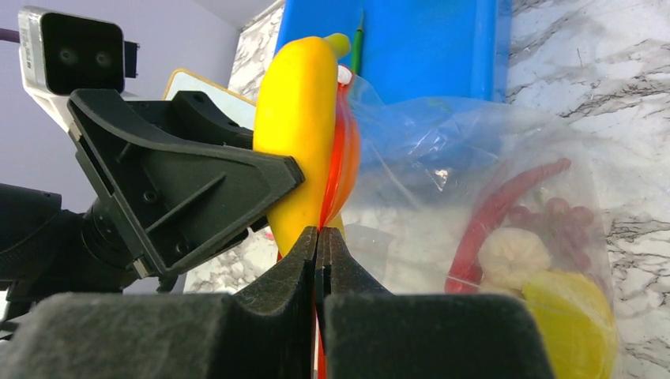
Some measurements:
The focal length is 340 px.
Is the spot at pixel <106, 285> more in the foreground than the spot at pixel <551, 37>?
yep
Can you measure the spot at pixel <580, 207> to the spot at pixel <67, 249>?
about 393 mm
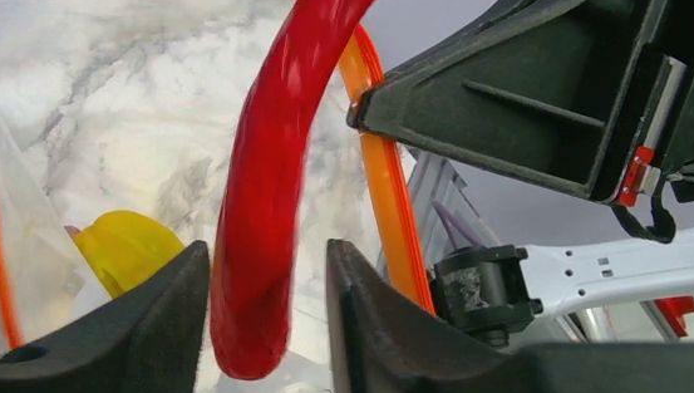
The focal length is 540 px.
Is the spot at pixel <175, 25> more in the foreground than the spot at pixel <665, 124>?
nope
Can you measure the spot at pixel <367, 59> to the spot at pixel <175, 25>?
about 382 mm
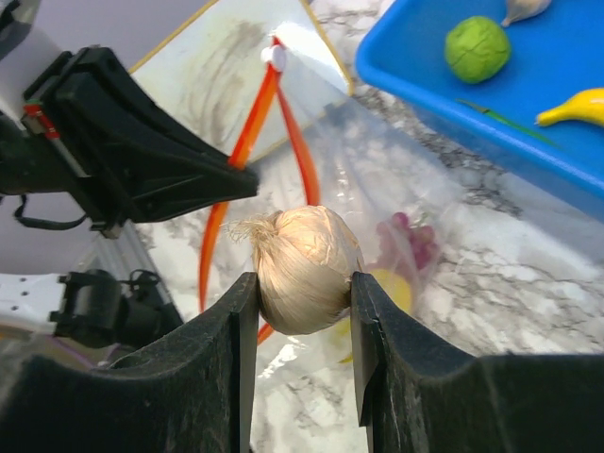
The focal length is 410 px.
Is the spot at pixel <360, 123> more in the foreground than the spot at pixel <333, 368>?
nope
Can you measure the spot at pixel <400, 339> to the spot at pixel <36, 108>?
about 211 mm
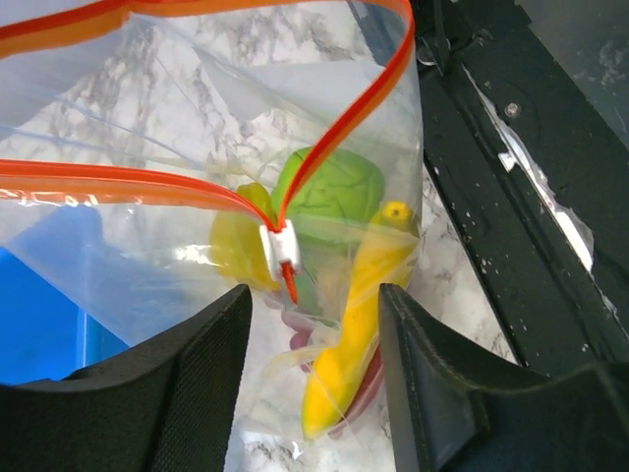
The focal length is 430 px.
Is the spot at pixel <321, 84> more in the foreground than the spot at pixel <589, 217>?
nope
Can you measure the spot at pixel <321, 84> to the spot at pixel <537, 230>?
about 257 mm
